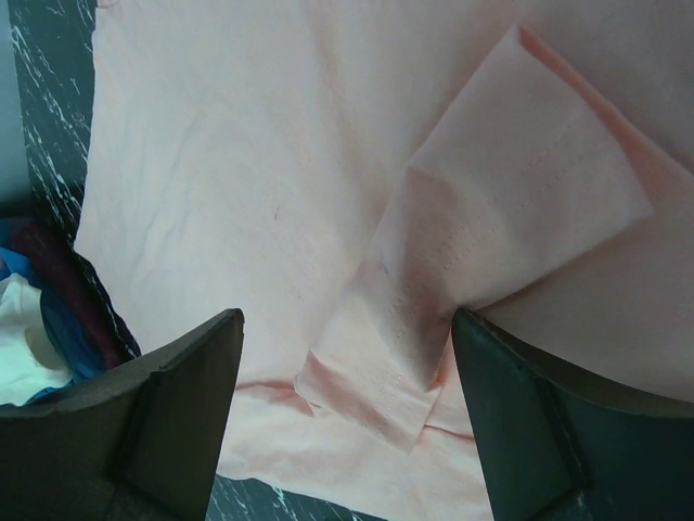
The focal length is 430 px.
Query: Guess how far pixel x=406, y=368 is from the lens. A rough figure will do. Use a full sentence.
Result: The camera is separated from pixel x=406, y=368 by 7 in.
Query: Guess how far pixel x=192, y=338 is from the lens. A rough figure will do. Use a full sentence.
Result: The camera is separated from pixel x=192, y=338 by 5 in.
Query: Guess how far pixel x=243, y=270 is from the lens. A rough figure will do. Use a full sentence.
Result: The camera is separated from pixel x=243, y=270 by 10 in.
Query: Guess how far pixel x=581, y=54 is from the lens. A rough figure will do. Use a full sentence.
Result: The camera is separated from pixel x=581, y=54 by 4 in.
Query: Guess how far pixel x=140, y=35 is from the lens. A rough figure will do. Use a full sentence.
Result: The camera is separated from pixel x=140, y=35 by 10 in.
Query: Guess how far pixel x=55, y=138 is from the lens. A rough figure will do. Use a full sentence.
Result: The camera is separated from pixel x=55, y=138 by 18 in.
